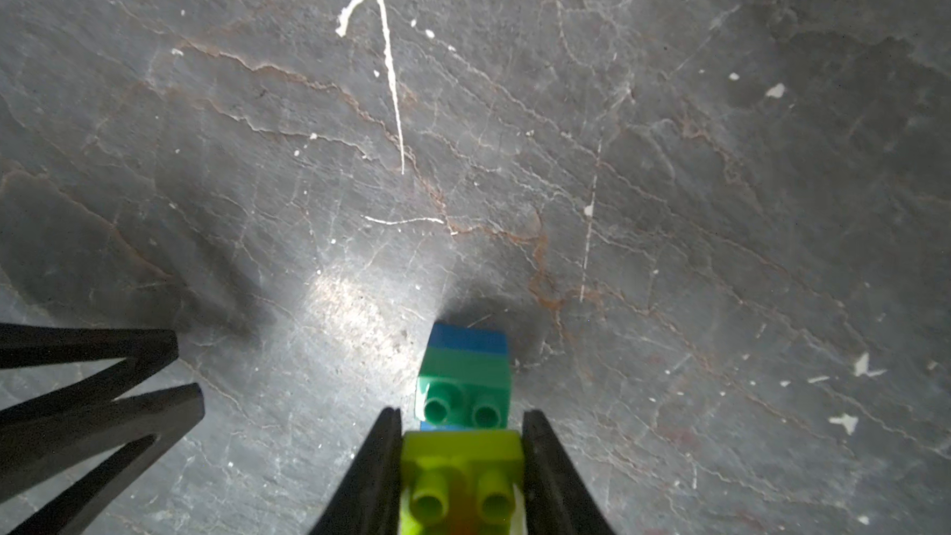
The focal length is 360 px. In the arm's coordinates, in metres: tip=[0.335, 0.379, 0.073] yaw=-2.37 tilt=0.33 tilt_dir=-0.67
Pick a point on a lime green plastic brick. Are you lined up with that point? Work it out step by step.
Lime green plastic brick: at (462, 477)
Where the gripper would land: (472, 425)
Offset right in the picture: about -0.001 m
Offset up in the picture: about 0.001 m
Picture right, in the arm's axes = (cos(yaw), sin(yaw)) = (cos(-2.37), sin(-2.37)) = (-0.717, -0.697)
Picture up, in the arm's axes = (-sin(yaw), cos(yaw)) = (0.697, -0.717)
Move = offset right * picture right + offset up * picture up = -0.001 * (-0.717, -0.697) + 0.001 * (0.697, -0.717) = (0.001, 0.000) m
Target = tip + move = (0.335, 0.379) + (0.001, 0.000) = (0.336, 0.379) m
Length of the move = sqrt(0.001^2 + 0.000^2) = 0.001 m
Lined up (within 0.02 m)? 0.001 < 0.02, so yes
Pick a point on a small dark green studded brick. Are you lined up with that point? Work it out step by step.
Small dark green studded brick: at (463, 387)
Where the gripper would land: (472, 425)
Offset right in the picture: about -0.004 m
Offset up in the picture: about -0.002 m
Picture right, in the arm's axes = (cos(yaw), sin(yaw)) = (cos(-2.37), sin(-2.37)) = (-0.717, -0.697)
Picture up, in the arm's axes = (-sin(yaw), cos(yaw)) = (0.697, -0.717)
Move = offset right * picture right + offset up * picture up = -0.004 * (-0.717, -0.697) + (-0.002) * (0.697, -0.717) = (0.001, 0.004) m
Target = tip + move = (0.335, 0.379) + (0.001, 0.004) = (0.336, 0.383) m
Length of the move = sqrt(0.001^2 + 0.004^2) = 0.004 m
Lined up (within 0.02 m)? 0.004 < 0.02, so yes
